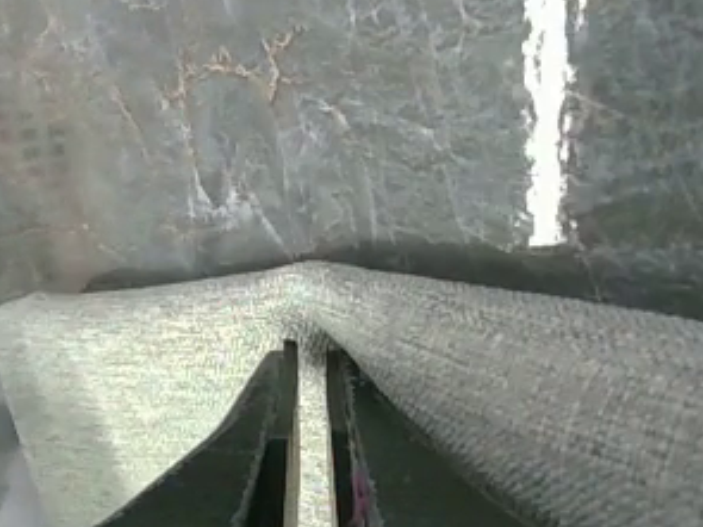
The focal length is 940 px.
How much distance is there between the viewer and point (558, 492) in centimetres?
11.2

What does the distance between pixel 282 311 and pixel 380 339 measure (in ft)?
0.083

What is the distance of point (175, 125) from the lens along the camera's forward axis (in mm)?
181

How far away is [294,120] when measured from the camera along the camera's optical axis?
0.149m

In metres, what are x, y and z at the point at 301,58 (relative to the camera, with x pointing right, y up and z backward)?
(-0.008, 0.032, -0.143)

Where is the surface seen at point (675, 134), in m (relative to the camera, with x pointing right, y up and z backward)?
(0.033, 0.013, -0.096)

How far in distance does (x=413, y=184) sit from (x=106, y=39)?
0.316 ft

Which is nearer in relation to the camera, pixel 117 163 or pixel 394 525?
pixel 394 525

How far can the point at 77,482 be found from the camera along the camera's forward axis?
0.243m

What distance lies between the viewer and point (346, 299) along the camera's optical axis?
0.451 ft

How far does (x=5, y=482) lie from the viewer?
392 mm

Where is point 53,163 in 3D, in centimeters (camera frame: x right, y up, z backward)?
(-7.8, 2.6, -24.1)

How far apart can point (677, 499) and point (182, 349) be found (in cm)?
10.8

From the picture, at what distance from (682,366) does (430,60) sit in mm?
50

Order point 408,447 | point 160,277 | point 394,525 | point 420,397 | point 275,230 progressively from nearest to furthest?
point 394,525, point 408,447, point 420,397, point 275,230, point 160,277

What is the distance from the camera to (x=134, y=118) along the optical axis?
7.69 inches

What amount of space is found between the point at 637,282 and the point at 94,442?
0.528 ft

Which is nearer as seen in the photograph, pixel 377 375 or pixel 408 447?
pixel 408 447

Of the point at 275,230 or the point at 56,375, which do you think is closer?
the point at 275,230

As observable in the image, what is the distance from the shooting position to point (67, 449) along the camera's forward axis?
0.785ft

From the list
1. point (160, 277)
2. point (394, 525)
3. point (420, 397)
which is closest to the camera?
point (394, 525)

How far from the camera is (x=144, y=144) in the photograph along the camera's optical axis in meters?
0.194

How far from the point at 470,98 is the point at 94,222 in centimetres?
13.8
